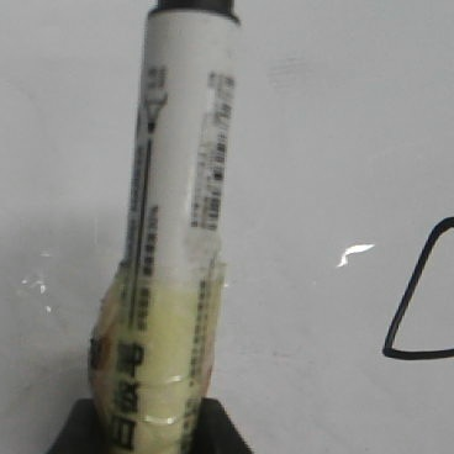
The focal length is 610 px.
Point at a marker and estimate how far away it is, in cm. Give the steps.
Position in the image: (152, 344)
Opposite edges: (109, 288), (218, 302)
Size in the image = sqrt((218 - 109)**2 + (302 - 288)**2) = 110 px
Actual size ~ 1.9 cm
Depth = focal length * actual size / size in the image = 610 * 1.9 / 110 = 10.5 cm
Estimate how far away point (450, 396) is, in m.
0.19
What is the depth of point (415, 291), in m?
0.19
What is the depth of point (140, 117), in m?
0.10
